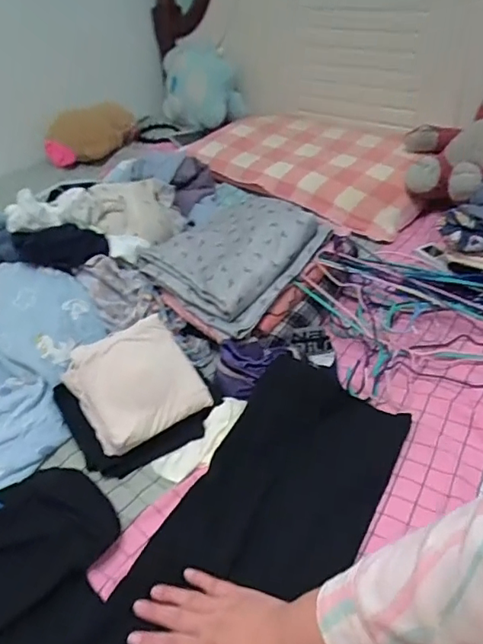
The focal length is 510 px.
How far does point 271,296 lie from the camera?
2.665 feet

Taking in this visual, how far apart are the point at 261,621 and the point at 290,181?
100.0 cm

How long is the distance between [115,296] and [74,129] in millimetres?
832

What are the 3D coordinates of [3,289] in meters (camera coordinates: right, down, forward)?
(-0.385, -0.053, 0.824)

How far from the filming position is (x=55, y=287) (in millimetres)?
840

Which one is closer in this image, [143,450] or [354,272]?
[143,450]

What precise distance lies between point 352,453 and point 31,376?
490mm

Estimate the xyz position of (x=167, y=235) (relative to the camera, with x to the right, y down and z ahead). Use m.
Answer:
(-0.143, -0.165, 0.981)

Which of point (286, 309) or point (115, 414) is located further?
point (286, 309)

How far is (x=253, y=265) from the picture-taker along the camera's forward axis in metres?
0.83

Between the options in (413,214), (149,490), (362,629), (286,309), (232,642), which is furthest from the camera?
(413,214)

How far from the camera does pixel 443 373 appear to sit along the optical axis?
0.77 metres

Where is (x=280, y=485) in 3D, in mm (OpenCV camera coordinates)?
(52, 217, 674)

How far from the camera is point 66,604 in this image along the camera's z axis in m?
0.54

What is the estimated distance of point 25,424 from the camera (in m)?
0.71

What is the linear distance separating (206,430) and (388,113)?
1019 mm

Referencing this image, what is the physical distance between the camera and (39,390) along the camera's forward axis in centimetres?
75.2

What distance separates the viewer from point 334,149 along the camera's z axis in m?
1.26

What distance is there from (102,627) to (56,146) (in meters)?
1.25

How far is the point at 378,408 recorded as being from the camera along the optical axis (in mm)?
734

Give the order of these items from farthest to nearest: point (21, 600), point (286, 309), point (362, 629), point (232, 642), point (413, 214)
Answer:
point (413, 214)
point (286, 309)
point (21, 600)
point (232, 642)
point (362, 629)

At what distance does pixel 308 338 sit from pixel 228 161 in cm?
68.4

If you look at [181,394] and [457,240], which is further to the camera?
[457,240]
